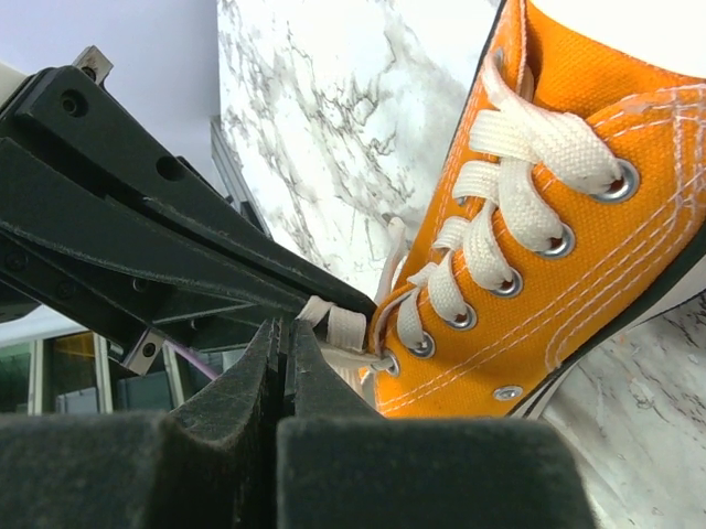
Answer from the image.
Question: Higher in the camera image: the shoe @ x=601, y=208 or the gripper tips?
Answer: The shoe @ x=601, y=208.

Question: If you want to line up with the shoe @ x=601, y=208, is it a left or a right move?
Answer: Right.

